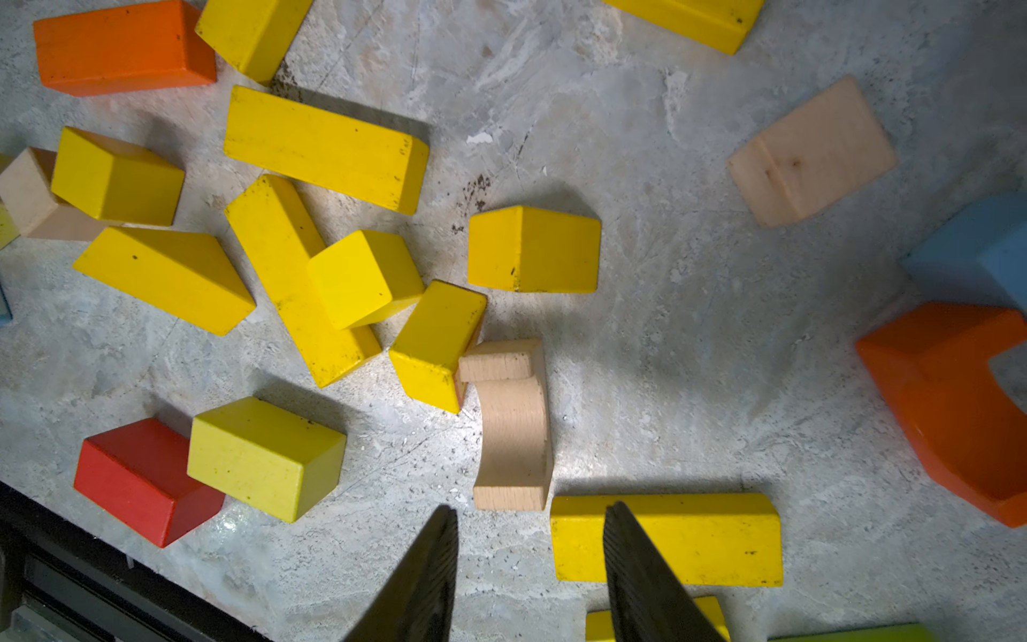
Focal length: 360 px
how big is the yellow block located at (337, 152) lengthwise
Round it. Estimated 0.09 m.
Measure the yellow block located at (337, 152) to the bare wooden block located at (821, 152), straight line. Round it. approx 0.18 m
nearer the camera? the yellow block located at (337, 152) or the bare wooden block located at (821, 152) The bare wooden block is closer.
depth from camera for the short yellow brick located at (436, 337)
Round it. Looks like 0.15 m.
